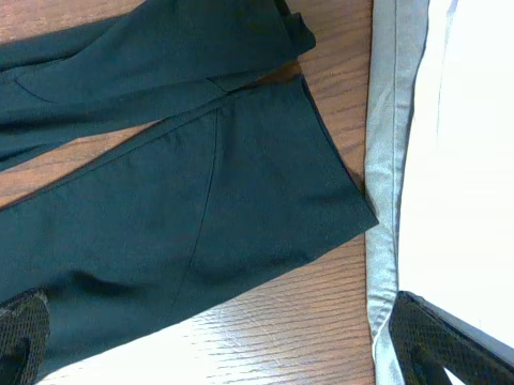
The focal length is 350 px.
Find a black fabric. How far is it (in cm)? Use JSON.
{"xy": [220, 199], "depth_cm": 25.2}
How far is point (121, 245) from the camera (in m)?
0.26
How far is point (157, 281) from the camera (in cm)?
25.7
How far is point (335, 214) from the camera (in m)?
0.25
